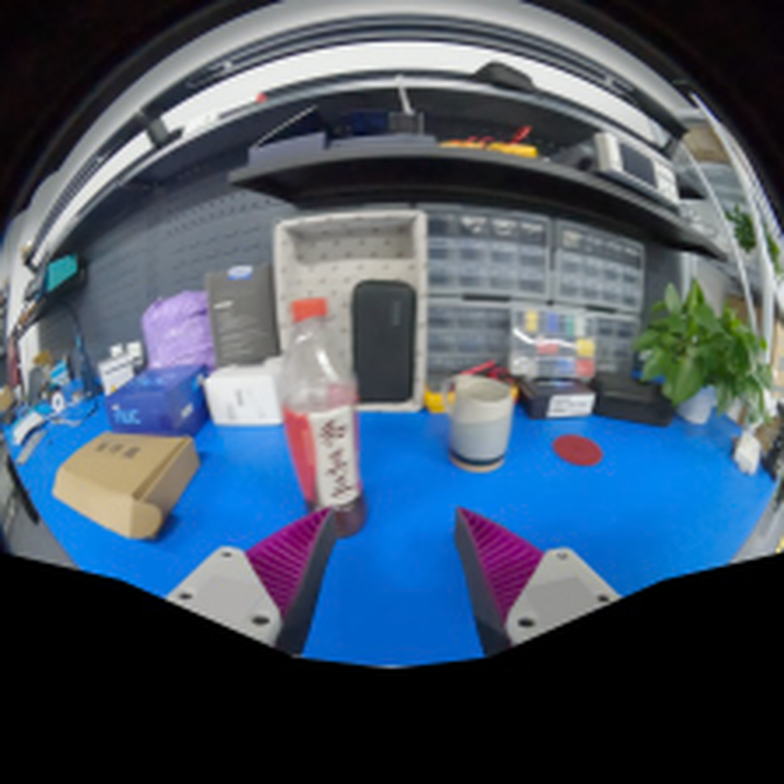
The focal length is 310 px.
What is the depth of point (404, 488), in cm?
41.6
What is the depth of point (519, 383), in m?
0.65
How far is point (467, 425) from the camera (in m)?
0.41
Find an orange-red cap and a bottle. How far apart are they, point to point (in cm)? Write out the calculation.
Orange-red cap: pixel (316, 306), depth ≈ 25.8 cm
Bottle: pixel (320, 397), depth ≈ 25.9 cm
Difference in the image plane ≈ 8.1 cm
Depth difference = 25.9 − 25.8 = 0.1 cm
Straight-line distance = √(difference in the image plane² + depth difference²) = √(8.1² + 0.1²) = 8.1 cm
